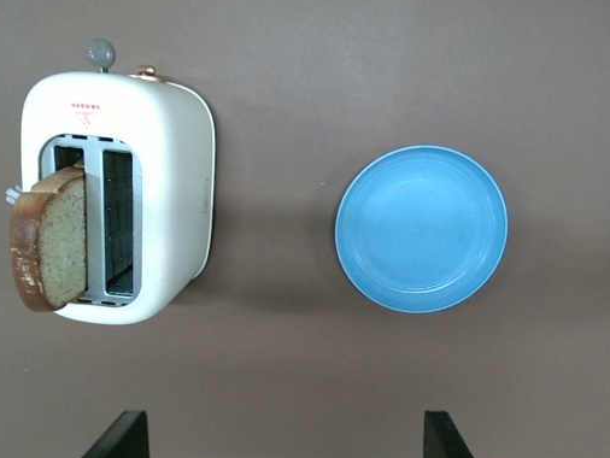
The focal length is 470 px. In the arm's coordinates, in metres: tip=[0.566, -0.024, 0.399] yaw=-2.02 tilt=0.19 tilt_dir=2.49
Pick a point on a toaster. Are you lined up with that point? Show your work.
Toaster: at (158, 191)
Going straight down, the gripper lands at: (321, 202)
Offset right in the picture ≈ -0.134 m
Offset up in the picture ≈ 0.042 m
Picture right, in the arm's axes = (cos(yaw), sin(yaw)) = (cos(-2.02), sin(-2.02)) = (-0.434, -0.901)
Picture up, in the arm's axes = (-sin(yaw), cos(yaw)) = (0.901, -0.434)
Move = offset right × picture right + offset up × picture up = -0.134 × (-0.434, -0.901) + 0.042 × (0.901, -0.434) = (0.096, 0.103) m
New position = tip + move = (0.566, -0.024) + (0.096, 0.103) = (0.662, 0.079) m
Distance to move = √(0.096² + 0.103²) = 0.141 m
Lined up (within 0.02 m)? 0.141 ≥ 0.02, so no
